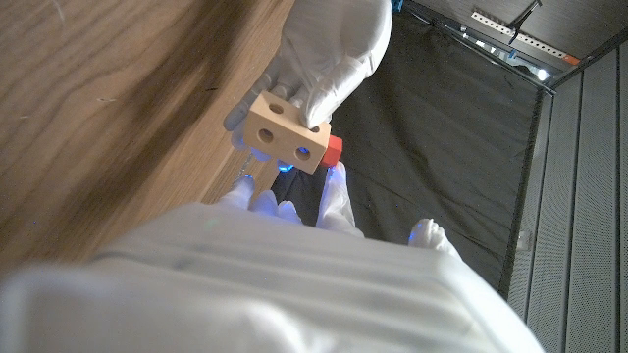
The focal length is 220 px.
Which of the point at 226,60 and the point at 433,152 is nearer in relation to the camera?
the point at 226,60

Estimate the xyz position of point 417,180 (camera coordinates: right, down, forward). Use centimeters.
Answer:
(35.1, -1.0, 77.2)

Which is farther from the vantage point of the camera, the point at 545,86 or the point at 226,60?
the point at 545,86

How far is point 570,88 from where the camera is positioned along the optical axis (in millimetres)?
1681

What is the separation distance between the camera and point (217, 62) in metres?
0.256

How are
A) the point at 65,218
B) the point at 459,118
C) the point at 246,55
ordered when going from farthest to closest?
the point at 459,118 → the point at 246,55 → the point at 65,218

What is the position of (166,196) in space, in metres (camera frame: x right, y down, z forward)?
(-0.188, 0.014, 0.270)

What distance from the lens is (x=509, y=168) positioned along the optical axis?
0.823 metres

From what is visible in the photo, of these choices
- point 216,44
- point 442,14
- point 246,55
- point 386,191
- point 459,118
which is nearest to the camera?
point 216,44

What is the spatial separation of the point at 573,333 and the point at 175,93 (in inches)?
71.12

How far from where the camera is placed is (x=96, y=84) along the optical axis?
156 mm

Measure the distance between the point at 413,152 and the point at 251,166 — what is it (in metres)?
0.593

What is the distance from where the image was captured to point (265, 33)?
0.321 metres

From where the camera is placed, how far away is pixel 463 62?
36.56 inches

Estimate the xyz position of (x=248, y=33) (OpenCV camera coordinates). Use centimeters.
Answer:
(-9.1, -18.2, 28.7)

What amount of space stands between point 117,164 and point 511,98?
4.119 feet

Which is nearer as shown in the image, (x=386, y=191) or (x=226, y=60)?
(x=226, y=60)

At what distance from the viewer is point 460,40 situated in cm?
96.0

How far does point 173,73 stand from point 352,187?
23.53 inches

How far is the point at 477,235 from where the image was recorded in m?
0.742

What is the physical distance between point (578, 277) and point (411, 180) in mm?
1212

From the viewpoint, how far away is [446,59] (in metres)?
0.923

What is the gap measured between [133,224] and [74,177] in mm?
86
